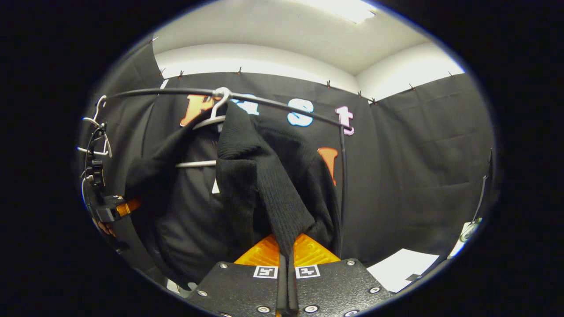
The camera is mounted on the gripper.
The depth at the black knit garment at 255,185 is 13.7 cm.
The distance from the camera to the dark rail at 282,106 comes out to 35.1 cm.
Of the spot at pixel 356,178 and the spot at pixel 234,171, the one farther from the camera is the spot at pixel 356,178.
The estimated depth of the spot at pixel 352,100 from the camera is 117.4 cm.
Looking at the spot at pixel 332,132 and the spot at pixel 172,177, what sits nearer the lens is the spot at pixel 172,177.
